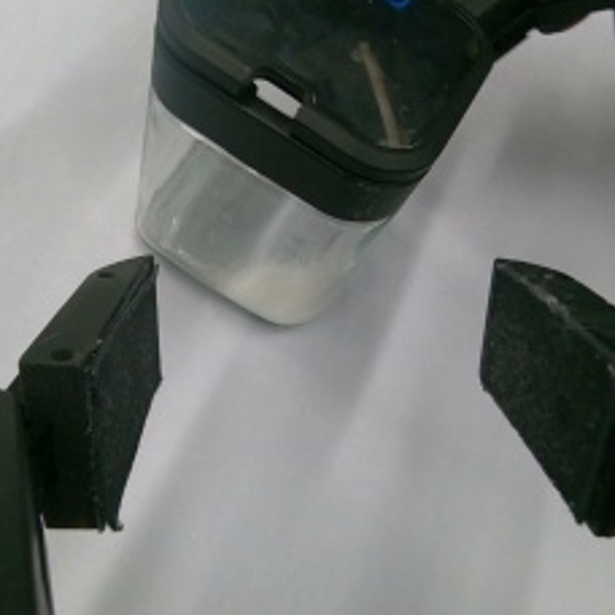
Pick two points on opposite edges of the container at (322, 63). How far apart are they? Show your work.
Physical size: about 7.0 cm
Edge pixels: (156, 29), (408, 196)
Size in pixels = sqrt((408 - 156)^2 + (196 - 29)^2) = 302 px
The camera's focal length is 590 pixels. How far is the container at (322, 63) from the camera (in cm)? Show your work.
Distance from the camera = focal length * physical size / size in pixels = 590 * 7.0 / 302 = 13.7 cm
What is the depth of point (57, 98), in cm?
21.5
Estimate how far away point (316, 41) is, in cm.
14.0
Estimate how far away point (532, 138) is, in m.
0.270
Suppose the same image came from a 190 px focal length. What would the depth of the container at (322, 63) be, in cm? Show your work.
Distance from the camera = focal length * physical size / size in pixels = 190 * 7.0 / 302 = 4.4 cm
